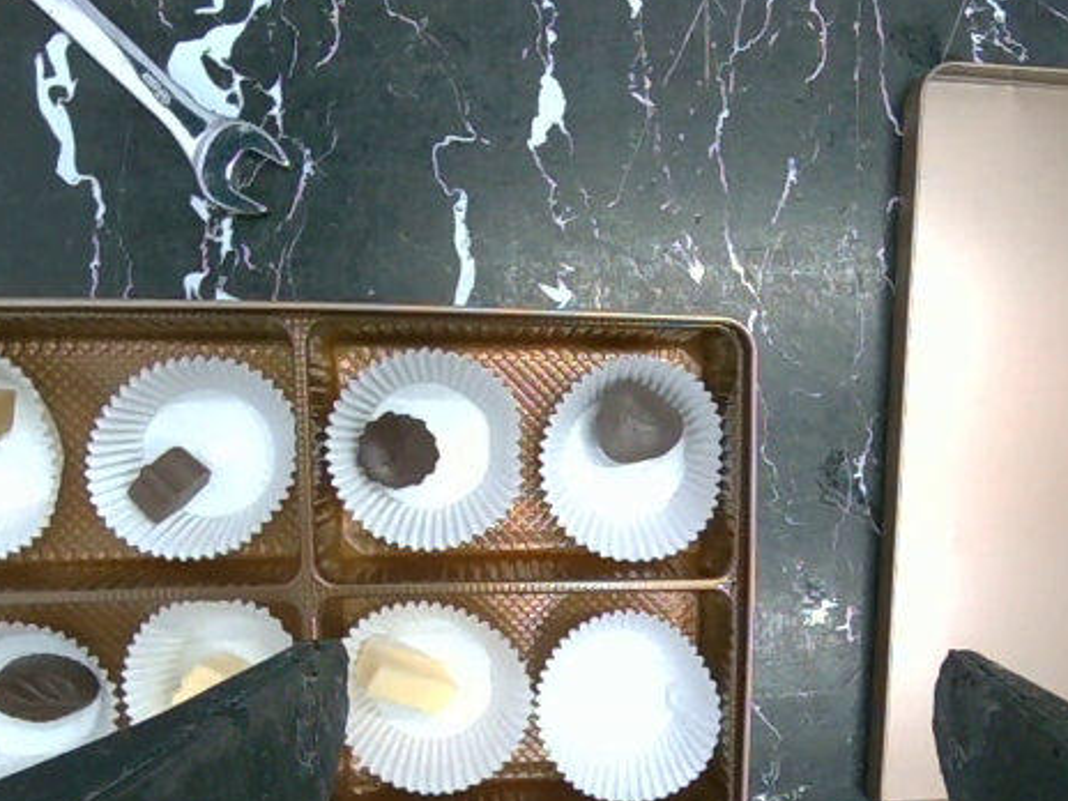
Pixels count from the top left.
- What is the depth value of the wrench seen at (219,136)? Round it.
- Approximately 37 centimetres.
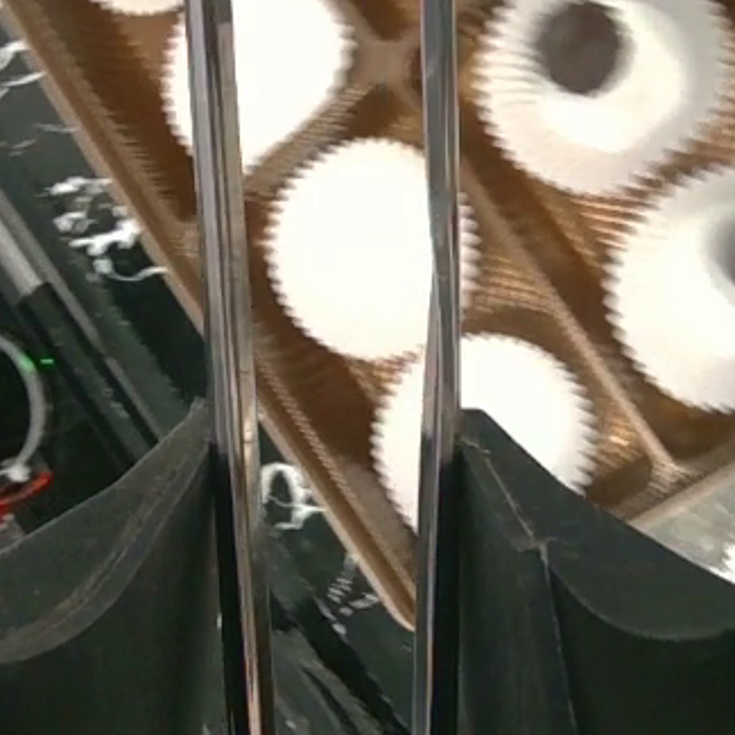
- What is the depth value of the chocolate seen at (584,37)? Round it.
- Approximately 31 centimetres.
